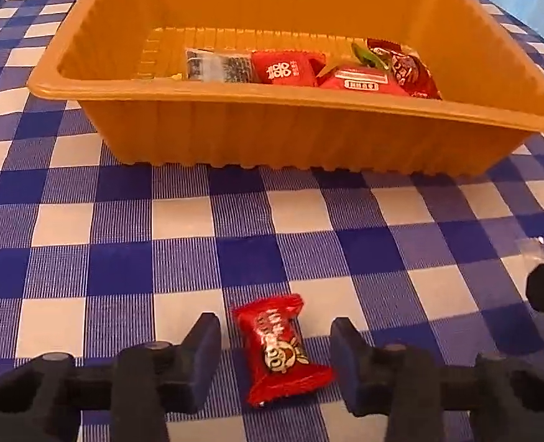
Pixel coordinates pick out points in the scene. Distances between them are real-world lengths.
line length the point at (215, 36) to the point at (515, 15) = 708 mm
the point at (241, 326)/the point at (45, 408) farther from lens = the point at (241, 326)
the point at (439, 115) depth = 191 mm
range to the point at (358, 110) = 199 mm
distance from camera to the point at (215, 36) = 339 mm
